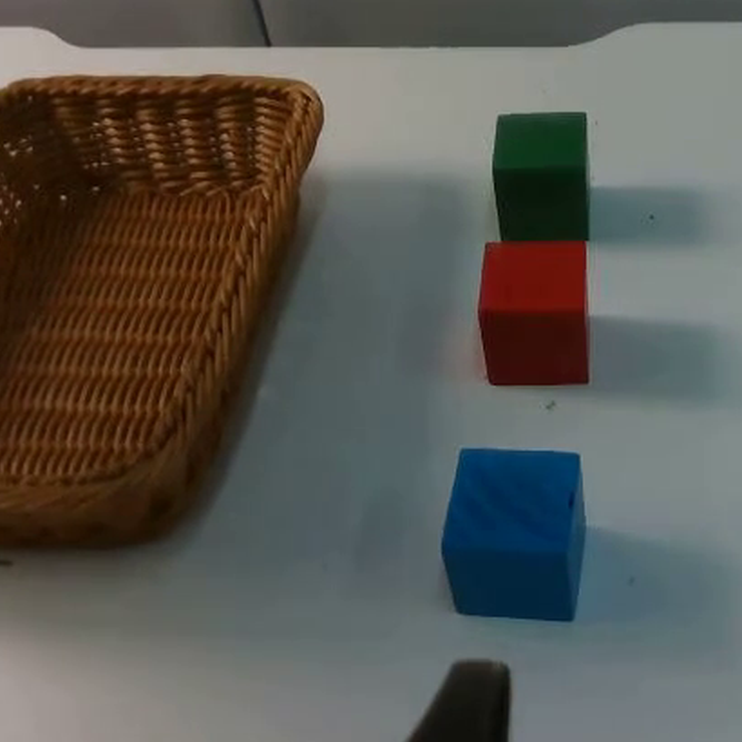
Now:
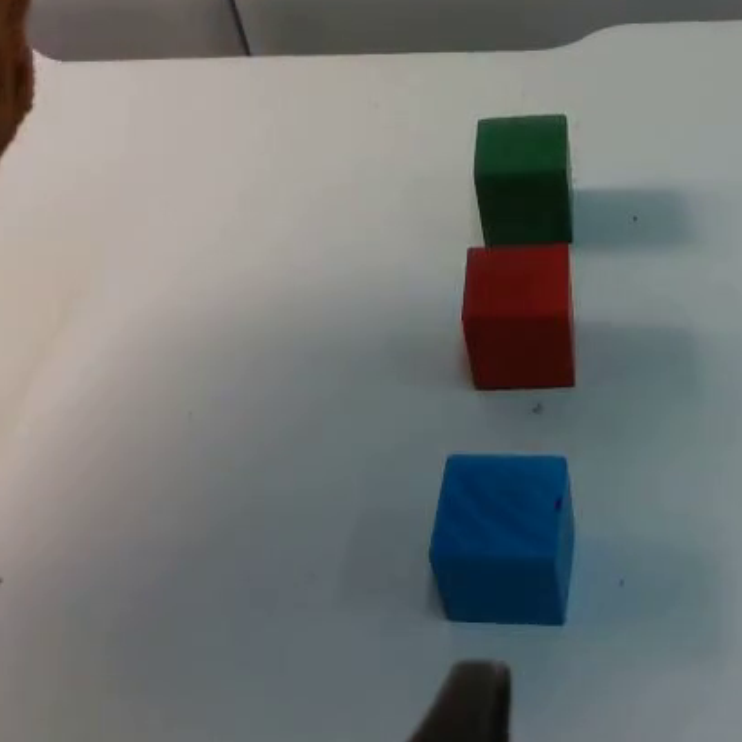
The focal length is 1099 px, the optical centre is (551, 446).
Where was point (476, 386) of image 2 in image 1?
[490, 381]
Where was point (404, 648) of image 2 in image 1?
[413, 640]
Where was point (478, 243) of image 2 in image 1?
[495, 238]
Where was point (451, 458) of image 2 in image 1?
[464, 452]
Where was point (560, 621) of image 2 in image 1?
[569, 617]
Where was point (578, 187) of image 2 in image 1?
[596, 185]
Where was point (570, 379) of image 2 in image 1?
[585, 375]
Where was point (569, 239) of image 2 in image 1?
[586, 237]
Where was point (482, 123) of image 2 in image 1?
[502, 119]
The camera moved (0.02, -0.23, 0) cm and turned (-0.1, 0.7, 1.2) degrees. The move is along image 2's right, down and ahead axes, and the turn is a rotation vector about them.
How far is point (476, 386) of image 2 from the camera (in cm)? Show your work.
In image 1: (490, 381)
Lens distortion: small
Corrected for the turn = (490, 381) rotated by (0.1, -0.7, -1.2) degrees = (475, 380)
Shift in y = 380 - 386 = -6 px, too small to triangulate
Depth by eye ≈ 53.6 cm
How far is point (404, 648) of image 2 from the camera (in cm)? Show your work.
In image 1: (413, 640)
Lens distortion: small
Corrected for the turn = (413, 640) rotated by (0.1, -0.7, -1.2) degrees = (403, 641)
Shift in y = 641 - 648 = -7 px, too small to triangulate
Depth by eye ≈ 44.5 cm
